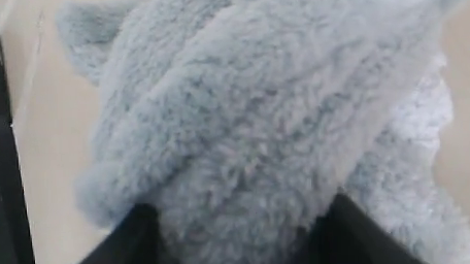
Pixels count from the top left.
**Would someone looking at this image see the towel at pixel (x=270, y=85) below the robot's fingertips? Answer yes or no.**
No

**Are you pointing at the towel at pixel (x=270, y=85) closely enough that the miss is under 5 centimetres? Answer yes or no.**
Yes

